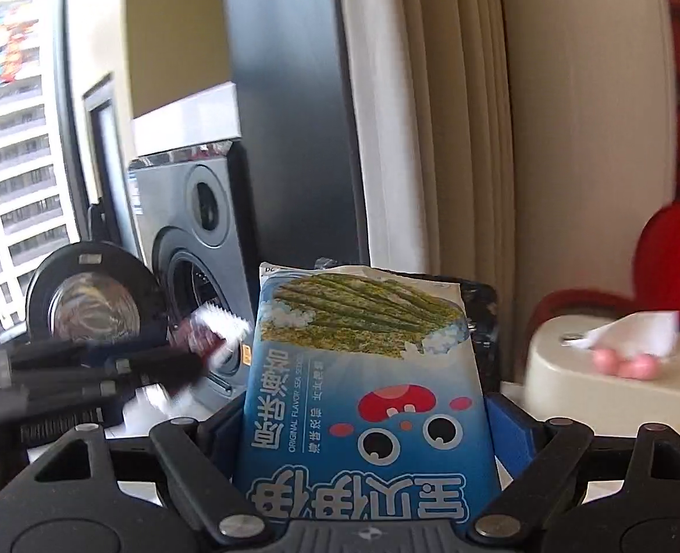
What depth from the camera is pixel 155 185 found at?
3.530ft

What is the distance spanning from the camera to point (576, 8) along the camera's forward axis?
0.560 meters

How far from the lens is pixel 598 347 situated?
1.148 ft

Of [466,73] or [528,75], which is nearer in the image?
[466,73]

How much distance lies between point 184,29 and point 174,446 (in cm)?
148.9

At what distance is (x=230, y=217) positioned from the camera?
0.868m

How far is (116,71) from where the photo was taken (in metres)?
1.208

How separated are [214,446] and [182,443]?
0.016m

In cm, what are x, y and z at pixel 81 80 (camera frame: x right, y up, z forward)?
(-112.6, 85.1, 149.0)

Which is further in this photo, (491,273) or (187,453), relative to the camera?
(491,273)

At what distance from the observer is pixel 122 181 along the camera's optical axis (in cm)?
145.7

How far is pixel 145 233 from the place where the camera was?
123.1cm

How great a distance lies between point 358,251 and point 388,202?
0.382 ft

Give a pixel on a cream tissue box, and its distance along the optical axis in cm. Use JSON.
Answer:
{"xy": [633, 386], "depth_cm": 30.5}

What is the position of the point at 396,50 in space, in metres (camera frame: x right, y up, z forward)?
(0.060, 0.260, 0.448)

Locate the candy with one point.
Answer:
[208, 333]

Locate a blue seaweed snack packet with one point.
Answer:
(365, 368)

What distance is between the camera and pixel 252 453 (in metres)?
0.104

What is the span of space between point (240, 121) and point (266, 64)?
0.486 feet

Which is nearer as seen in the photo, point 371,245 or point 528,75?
point 371,245
